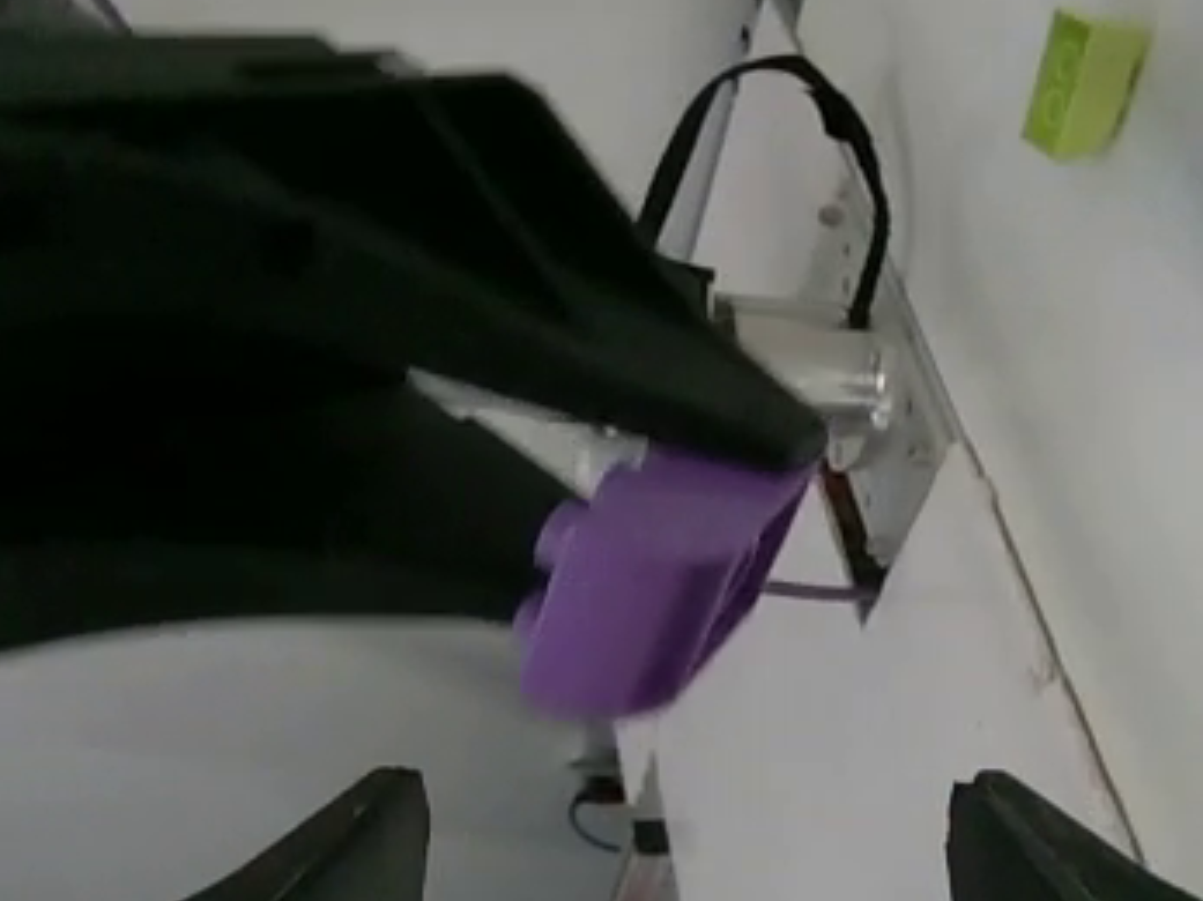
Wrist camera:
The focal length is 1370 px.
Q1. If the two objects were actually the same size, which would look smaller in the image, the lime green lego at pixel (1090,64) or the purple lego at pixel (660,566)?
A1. The lime green lego.

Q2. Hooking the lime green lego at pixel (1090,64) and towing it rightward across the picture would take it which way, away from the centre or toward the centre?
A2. Away from the centre.

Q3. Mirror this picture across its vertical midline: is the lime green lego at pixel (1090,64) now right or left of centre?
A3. Left.

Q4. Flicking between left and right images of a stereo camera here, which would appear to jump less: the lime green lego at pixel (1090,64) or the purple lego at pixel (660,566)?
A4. The lime green lego.

